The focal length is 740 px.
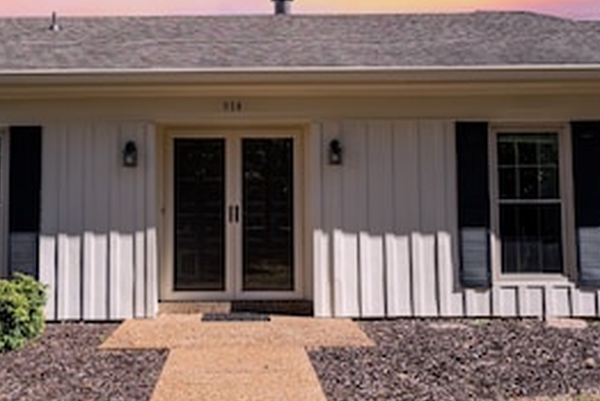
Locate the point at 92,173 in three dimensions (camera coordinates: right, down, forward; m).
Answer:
(-2.57, -0.34, 8.92)

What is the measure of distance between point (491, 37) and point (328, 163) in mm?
3286

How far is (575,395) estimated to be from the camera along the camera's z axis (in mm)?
5984

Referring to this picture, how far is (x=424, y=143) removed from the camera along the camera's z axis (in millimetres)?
9281

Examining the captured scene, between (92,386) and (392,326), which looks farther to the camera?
(392,326)

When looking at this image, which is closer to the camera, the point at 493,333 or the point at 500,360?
the point at 500,360

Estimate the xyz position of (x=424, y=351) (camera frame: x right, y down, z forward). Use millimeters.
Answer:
(1188, 1467, 7383)

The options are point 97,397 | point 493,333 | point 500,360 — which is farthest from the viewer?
point 493,333

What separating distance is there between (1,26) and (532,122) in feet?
26.6

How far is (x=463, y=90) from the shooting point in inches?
365

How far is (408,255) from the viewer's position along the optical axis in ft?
30.3

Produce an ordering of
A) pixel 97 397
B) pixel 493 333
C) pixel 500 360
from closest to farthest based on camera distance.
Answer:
pixel 97 397 < pixel 500 360 < pixel 493 333

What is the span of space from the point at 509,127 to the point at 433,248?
1.81m

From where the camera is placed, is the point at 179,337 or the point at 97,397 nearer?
the point at 97,397

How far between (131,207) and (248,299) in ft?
6.28

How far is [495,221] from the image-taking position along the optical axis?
30.8 feet

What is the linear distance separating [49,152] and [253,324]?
3257 millimetres

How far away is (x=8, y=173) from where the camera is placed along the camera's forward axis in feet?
29.0

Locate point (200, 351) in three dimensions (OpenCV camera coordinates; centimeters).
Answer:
(-99, 148, 723)

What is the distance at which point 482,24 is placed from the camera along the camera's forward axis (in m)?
11.8

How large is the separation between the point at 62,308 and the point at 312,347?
3.27 m

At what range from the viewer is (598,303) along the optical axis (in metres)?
9.40

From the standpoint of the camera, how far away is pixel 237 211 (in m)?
9.54
